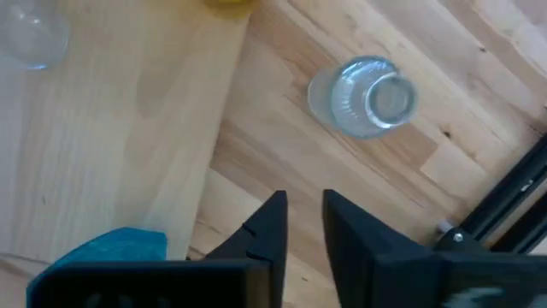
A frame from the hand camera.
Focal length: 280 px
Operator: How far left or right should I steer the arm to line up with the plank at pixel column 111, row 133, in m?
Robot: 0.153 to the left
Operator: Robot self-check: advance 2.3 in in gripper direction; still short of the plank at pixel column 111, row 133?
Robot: yep
